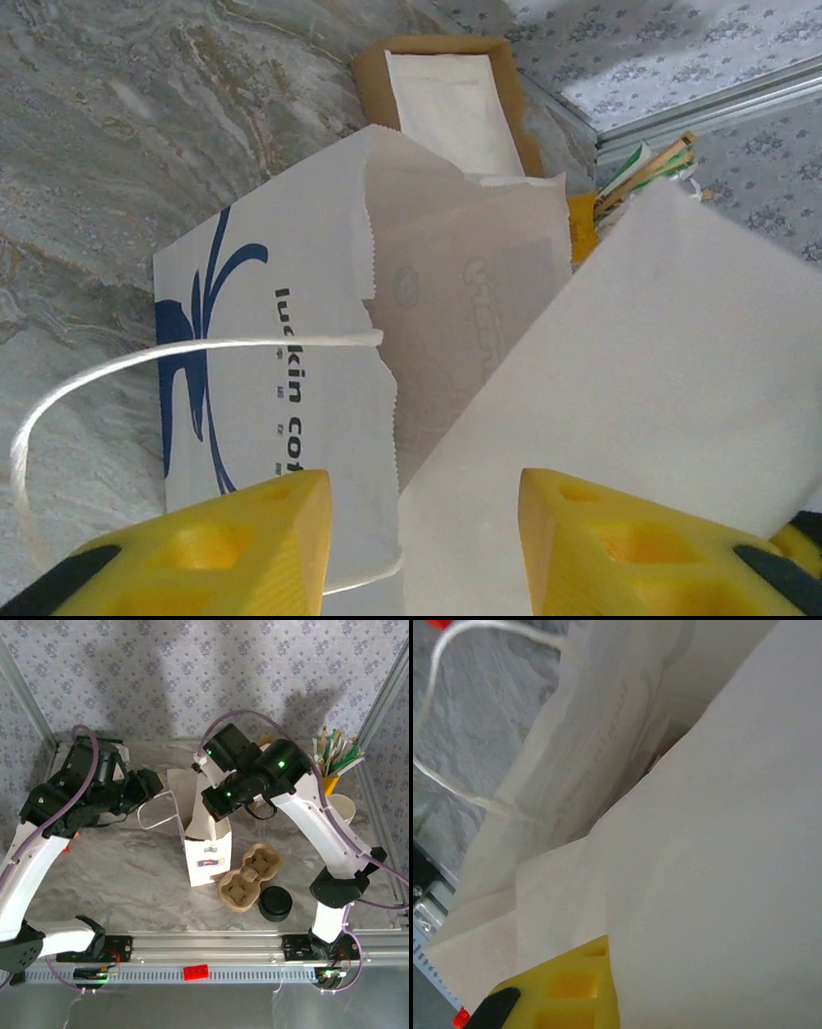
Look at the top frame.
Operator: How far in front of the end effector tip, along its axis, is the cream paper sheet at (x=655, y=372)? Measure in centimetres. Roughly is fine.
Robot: That'd be 8 centimetres.
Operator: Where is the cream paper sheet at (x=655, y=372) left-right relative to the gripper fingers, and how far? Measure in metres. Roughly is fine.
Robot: I'd say 0.08 metres right.
